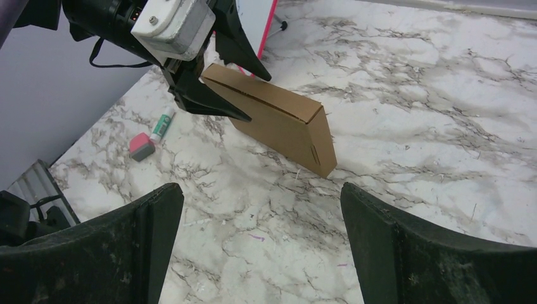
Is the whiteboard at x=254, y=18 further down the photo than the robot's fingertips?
no
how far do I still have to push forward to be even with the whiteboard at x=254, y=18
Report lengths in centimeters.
~41.7 centimeters
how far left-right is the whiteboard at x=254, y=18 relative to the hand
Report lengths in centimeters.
left: 2.2 centimeters
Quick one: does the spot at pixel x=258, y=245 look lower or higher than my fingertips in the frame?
lower
